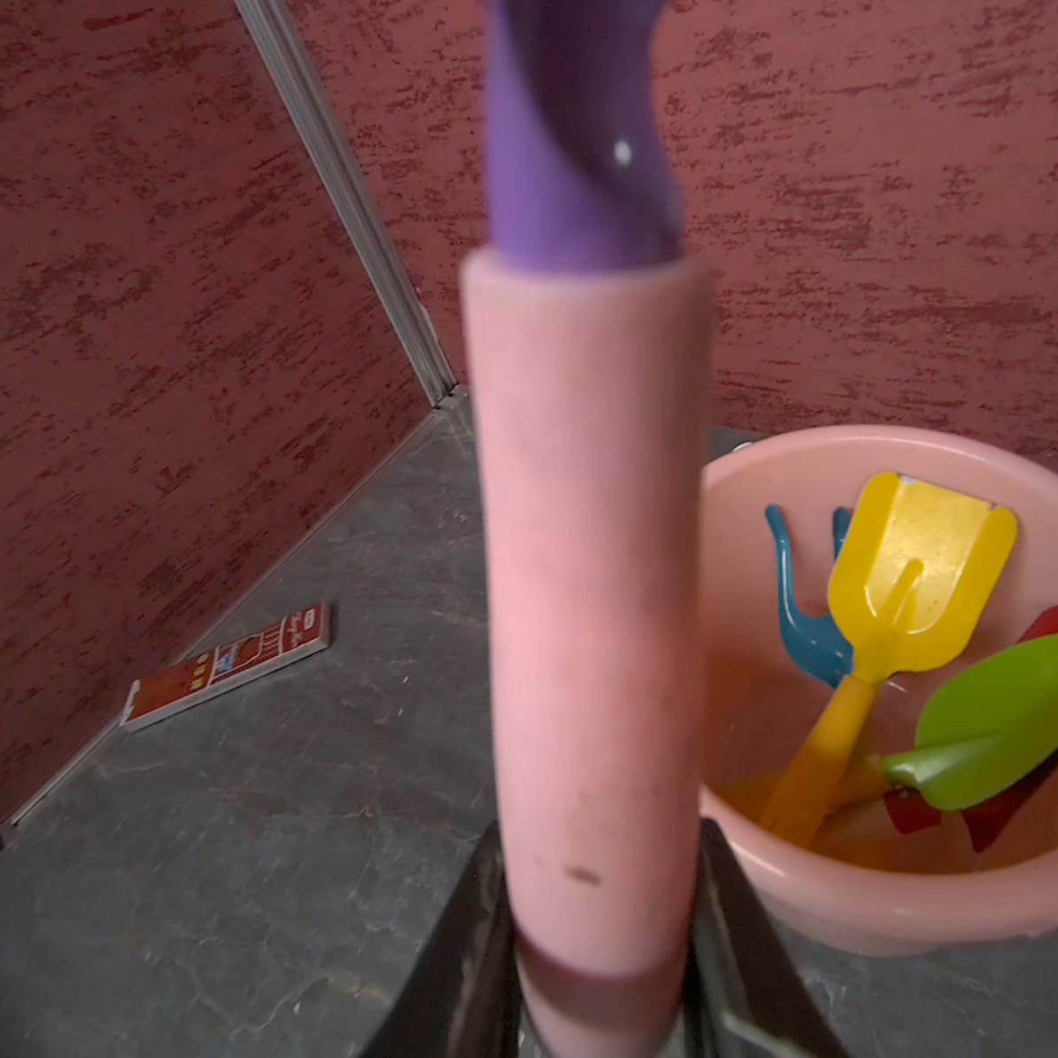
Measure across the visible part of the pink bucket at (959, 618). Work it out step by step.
Actual size ~ 20.0 cm
Endpoints: (956, 942), (961, 438)
Apparent size = sqrt((961 - 956)**2 + (942 - 438)**2) = 504 px
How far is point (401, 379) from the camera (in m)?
0.846
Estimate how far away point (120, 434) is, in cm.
58.5
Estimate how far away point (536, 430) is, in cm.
4.2
